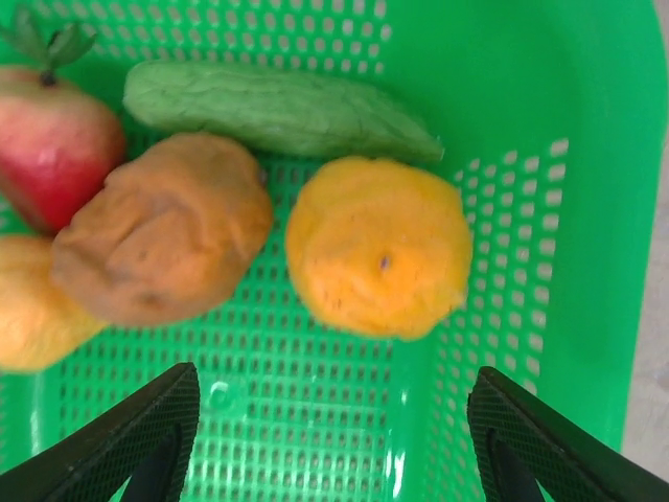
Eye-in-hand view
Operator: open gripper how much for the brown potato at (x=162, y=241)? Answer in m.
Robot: 0.083 metres
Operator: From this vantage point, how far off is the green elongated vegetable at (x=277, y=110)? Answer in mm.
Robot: 162 millimetres
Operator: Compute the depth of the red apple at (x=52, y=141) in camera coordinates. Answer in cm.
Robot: 15.0 centimetres
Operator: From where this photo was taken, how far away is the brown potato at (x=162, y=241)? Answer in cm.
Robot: 14.1 centimetres
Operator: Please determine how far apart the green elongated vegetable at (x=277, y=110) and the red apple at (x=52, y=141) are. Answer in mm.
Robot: 83 millimetres
